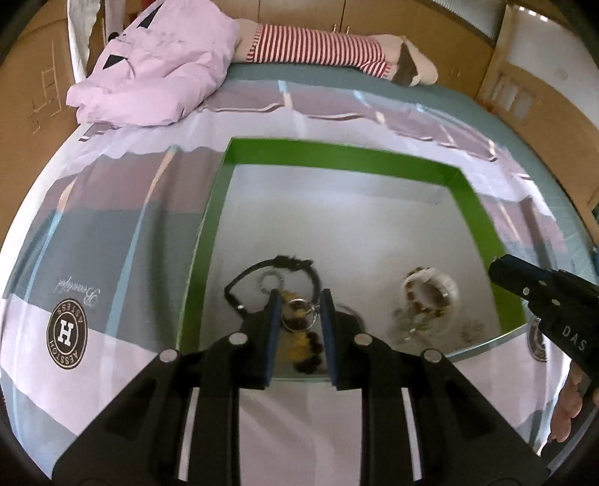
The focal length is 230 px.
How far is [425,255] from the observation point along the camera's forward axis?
0.238 meters

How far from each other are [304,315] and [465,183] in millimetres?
244

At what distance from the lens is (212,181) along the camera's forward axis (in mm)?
272

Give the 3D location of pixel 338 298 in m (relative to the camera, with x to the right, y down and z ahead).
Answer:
(0.035, 0.055, 0.203)

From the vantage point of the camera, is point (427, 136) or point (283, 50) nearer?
point (427, 136)

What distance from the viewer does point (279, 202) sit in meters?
0.260

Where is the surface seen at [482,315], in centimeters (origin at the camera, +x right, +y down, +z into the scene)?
(20.5, 8.7, 18.7)

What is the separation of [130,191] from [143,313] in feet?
0.597

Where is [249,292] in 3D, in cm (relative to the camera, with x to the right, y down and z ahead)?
(-4.4, 4.8, 19.7)

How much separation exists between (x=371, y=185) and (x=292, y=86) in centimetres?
39.0

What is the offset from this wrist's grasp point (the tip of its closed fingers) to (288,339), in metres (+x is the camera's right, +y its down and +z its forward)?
(-0.008, 0.038, 0.024)

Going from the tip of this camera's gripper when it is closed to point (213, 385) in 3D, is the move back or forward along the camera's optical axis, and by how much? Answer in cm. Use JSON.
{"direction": "back", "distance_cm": 7.7}

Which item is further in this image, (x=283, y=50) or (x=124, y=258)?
(x=283, y=50)

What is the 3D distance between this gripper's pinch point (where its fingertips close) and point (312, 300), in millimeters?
69

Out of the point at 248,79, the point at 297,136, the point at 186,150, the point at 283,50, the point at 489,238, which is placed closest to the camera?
the point at 489,238

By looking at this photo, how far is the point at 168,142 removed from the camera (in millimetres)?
321

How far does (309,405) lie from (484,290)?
0.698ft

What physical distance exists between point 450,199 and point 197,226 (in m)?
0.314

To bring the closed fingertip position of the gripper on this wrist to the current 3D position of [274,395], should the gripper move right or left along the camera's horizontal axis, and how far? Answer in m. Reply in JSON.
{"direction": "left", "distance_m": 0.019}

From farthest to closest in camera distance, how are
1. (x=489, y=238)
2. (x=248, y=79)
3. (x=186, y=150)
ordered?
(x=248, y=79), (x=186, y=150), (x=489, y=238)

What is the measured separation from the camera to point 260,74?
1.829 feet

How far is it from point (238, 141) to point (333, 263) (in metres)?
0.154

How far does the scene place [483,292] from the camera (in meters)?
0.190

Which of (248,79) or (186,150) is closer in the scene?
(186,150)

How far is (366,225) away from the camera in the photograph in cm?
25.4

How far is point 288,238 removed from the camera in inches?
9.22

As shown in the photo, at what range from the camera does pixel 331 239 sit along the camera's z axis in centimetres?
23.9
